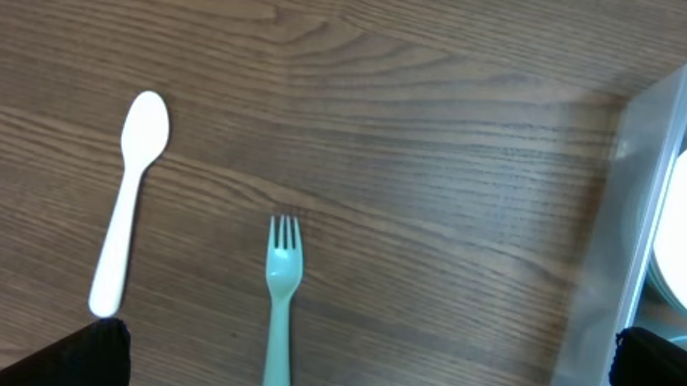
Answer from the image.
[request] i need the depth for the surface at [125, 254]
Measure in millimetres.
[reply] Roughly 356 millimetres
[request] how far away is the surface at [61, 31] from the camera in this shot
Measure in millimetres.
[reply] Roughly 373 millimetres
[request] Is the surface at [405, 183] more distant from the camera than 720 millimetres?
[reply] No
[request] Estimate how far from the lens the surface at [271, 237] is. Measure in millimetres.
[reply] Roughly 347 millimetres
[request] How much distance lies between the surface at [271, 237] and the surface at [508, 81], point to point in millimetres?
[reply] Roughly 199 millimetres
[request] What distance is the surface at [508, 81] from the camera at in millimetres?
[reply] Roughly 338 millimetres
[request] Find out if the surface at [114, 207] is farther than 900 millimetres from the camera
[reply] No
[request] Is the surface at [199, 362] in excess of 230 millimetres from the lens?
[reply] Yes
